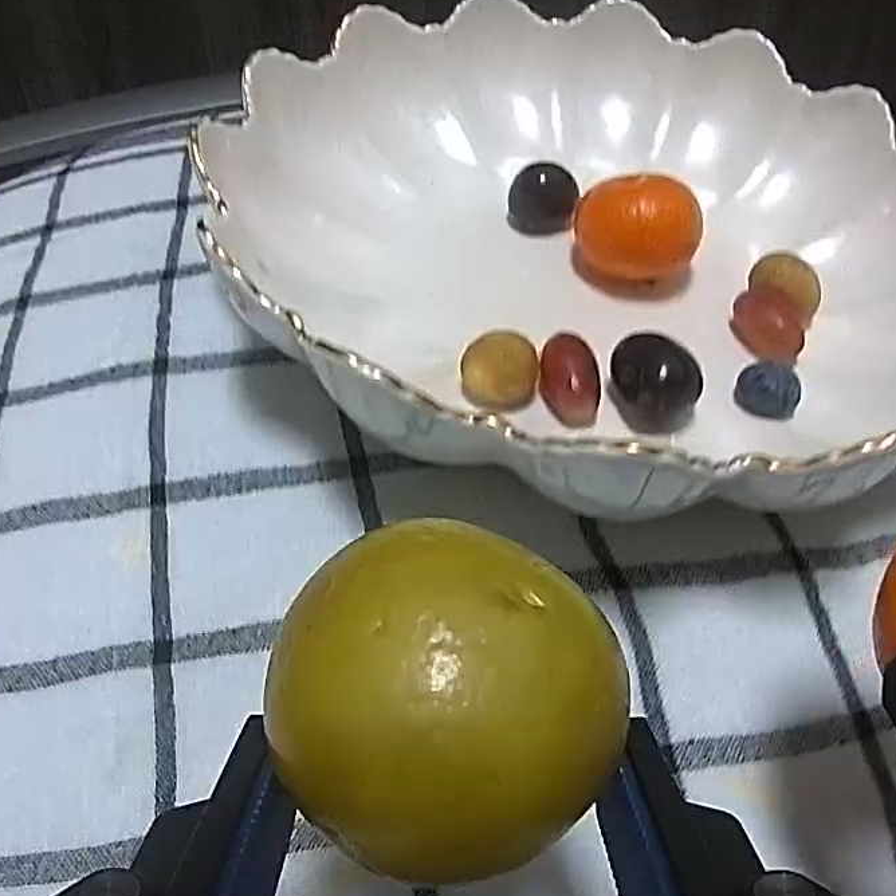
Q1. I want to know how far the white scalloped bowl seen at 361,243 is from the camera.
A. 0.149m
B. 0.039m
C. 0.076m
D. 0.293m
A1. D

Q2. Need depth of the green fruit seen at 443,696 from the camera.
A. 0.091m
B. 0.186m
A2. A

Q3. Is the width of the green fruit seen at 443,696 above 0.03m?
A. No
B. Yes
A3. B

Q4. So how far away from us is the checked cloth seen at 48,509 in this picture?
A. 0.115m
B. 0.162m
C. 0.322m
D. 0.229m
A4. D

